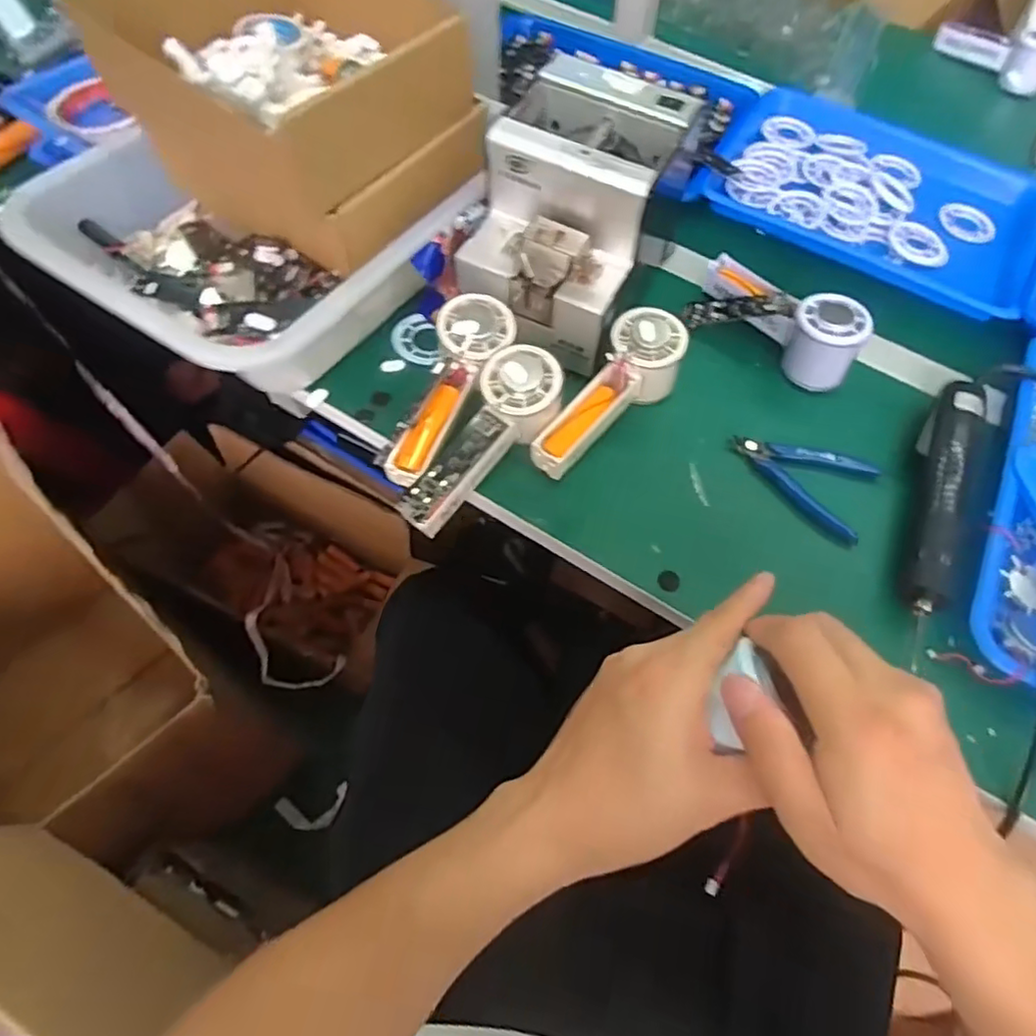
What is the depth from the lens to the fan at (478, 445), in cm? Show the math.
Edges: (547, 351), (423, 535)
Real size across the line of sight: about 16.0 cm
Size in the image = sqrt((547 - 423)^2 + (535 - 351)^2) = 222 px
Focal length: about 630 px
Distance from the camera = focal length * real size / size in the image = 630 * 16.0 / 222 = 45.4 cm
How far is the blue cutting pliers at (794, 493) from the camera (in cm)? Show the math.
Edges: (737, 437), (869, 482)
Real size across the line of sight: about 11.0 cm
Size in the image = sqrt((869 - 737)^2 + (482 - 437)^2) = 139 px
Distance from the camera = focal length * real size / size in the image = 630 * 11.0 / 139 = 49.9 cm
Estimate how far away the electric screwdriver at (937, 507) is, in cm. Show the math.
Edges: (959, 380), (915, 673)
Real size across the line of sight: about 22.1 cm
Size in the image = sqrt((959 - 915)^2 + (673 - 380)^2) = 296 px
Distance from the camera = focal length * real size / size in the image = 630 * 22.1 / 296 = 47.0 cm
